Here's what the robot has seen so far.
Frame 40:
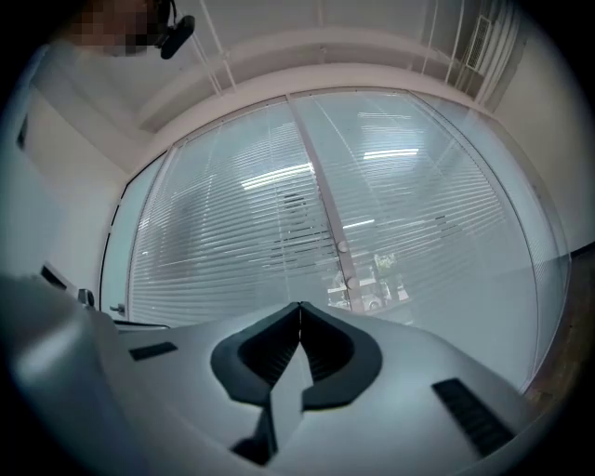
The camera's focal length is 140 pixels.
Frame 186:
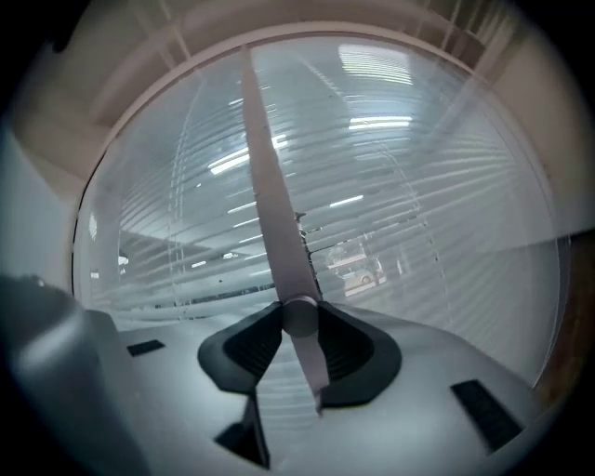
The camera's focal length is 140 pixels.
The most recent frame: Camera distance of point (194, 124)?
about 0.214 m
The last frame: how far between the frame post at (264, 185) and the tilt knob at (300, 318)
about 0.130 m
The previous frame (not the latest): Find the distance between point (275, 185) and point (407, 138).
about 0.710 m
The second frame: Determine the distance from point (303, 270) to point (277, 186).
about 0.085 m
